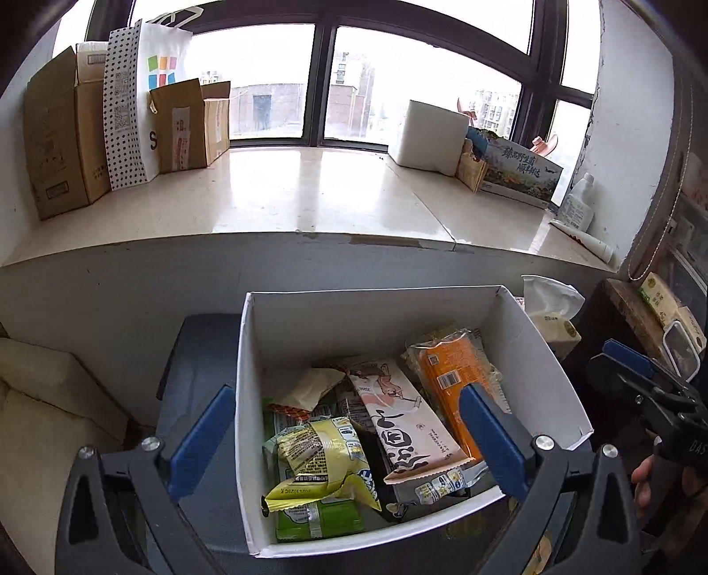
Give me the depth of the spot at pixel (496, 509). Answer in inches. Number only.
8.0
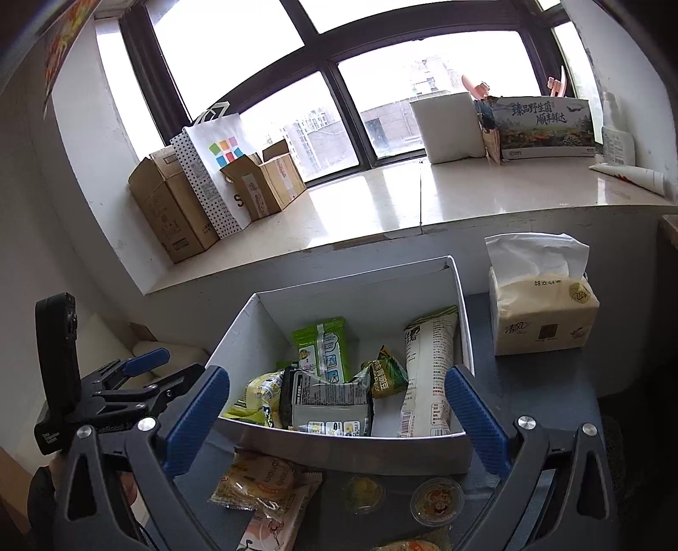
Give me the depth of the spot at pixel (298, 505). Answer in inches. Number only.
7.6
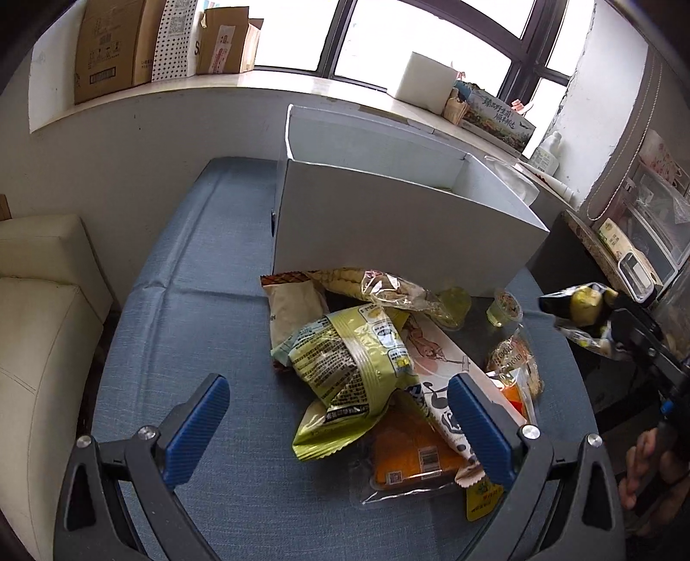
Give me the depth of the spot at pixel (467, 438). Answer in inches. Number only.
3.3
